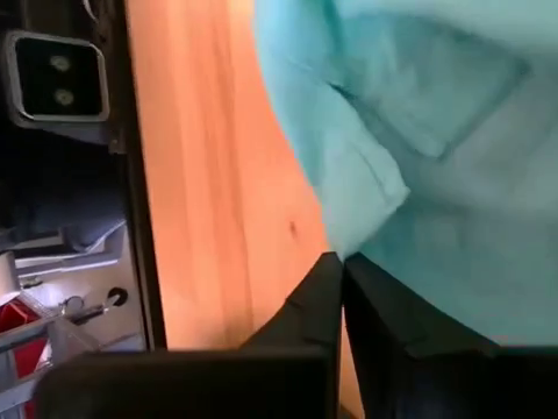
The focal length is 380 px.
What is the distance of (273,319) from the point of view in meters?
0.067

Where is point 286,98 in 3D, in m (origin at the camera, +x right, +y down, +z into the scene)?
(0.003, -0.038, 0.131)

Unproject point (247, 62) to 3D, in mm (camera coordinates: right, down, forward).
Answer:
(-13, -60, 156)

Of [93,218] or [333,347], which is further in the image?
[93,218]

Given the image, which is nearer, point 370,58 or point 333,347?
point 333,347

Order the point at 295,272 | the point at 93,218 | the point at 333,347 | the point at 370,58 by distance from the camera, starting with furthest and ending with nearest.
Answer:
the point at 93,218
the point at 295,272
the point at 370,58
the point at 333,347

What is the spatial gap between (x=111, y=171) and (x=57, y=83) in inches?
2.56

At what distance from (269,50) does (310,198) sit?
54 millimetres

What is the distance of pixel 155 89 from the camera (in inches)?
8.38

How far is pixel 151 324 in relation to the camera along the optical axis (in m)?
0.260

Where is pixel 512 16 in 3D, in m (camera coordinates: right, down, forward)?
(0.054, -0.045, 0.084)

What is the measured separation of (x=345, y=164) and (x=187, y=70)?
0.107 metres

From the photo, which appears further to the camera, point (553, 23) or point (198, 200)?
point (198, 200)

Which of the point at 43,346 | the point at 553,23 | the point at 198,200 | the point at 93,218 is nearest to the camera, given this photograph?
the point at 553,23

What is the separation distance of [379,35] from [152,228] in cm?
18.3

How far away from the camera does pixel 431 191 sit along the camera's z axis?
0.347ft

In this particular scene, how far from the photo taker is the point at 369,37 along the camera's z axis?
111 mm

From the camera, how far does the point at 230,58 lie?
16.3 centimetres

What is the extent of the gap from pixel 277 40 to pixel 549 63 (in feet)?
0.263

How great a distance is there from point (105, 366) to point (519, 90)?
0.327 ft

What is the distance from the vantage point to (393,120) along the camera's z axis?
11.1cm

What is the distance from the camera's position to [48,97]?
20.9 cm

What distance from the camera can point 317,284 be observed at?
8.0cm
